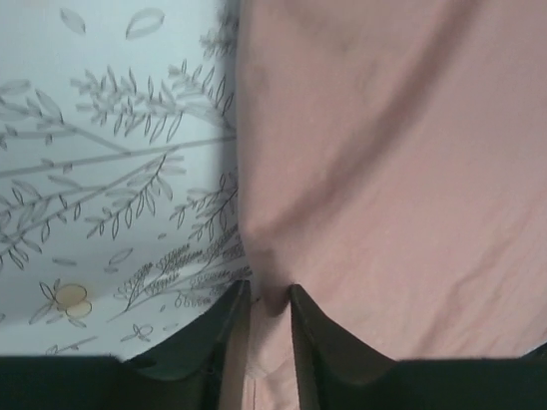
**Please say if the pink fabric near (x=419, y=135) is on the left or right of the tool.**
right

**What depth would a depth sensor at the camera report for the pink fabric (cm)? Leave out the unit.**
18.0

